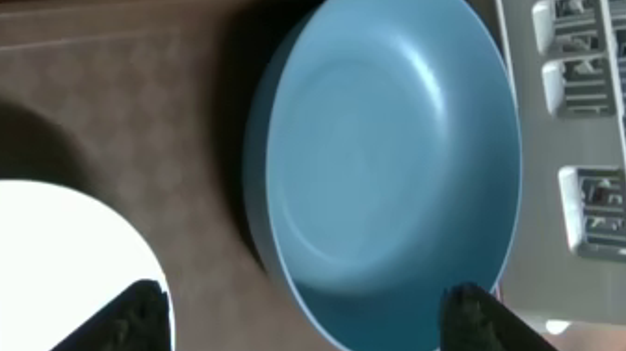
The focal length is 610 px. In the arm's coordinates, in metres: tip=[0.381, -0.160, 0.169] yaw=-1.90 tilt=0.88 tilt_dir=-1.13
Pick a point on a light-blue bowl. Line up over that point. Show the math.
Light-blue bowl: pixel (383, 145)
Spot straight below the gripper: (3, 228)
Error right in the picture ≈ 0.216 m
Error up in the picture ≈ 0.037 m
Picture right, in the arm's axes = (cos(yaw), sin(yaw)) = (cos(-1.90), sin(-1.90)) = (-0.323, -0.946)
Picture up, in the arm's axes = (-sin(yaw), cos(yaw)) = (0.946, -0.323)
Move = error right * picture right + error up * picture up = 0.216 * (-0.323, -0.946) + 0.037 * (0.946, -0.323) = (-0.035, -0.216) m
Target = tip + move = (0.381, -0.160) + (-0.035, -0.216) = (0.346, -0.376) m
Distance to move = sqrt((-0.035)^2 + (-0.216)^2) = 0.219 m
Lined up to begin with (within 0.02 m)? 0.219 >= 0.02, so no
